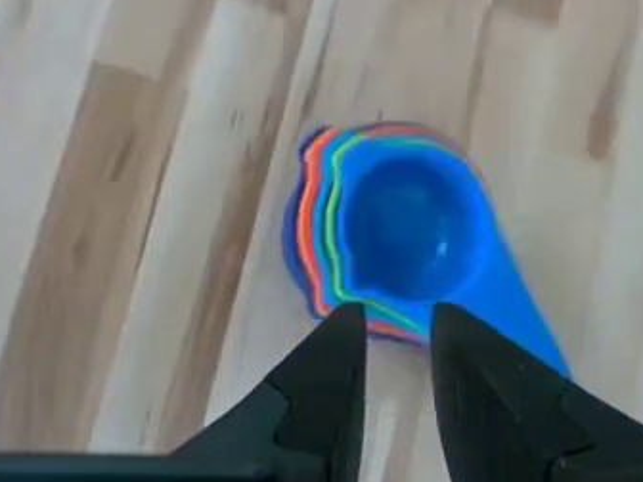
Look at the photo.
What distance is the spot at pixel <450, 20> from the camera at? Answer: 31.8 cm
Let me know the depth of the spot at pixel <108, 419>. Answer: 27.0 cm
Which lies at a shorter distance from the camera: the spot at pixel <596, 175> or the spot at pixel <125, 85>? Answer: the spot at pixel <125, 85>
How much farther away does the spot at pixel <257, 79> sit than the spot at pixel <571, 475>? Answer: 23.8 cm
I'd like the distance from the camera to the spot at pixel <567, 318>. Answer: 32.0 cm
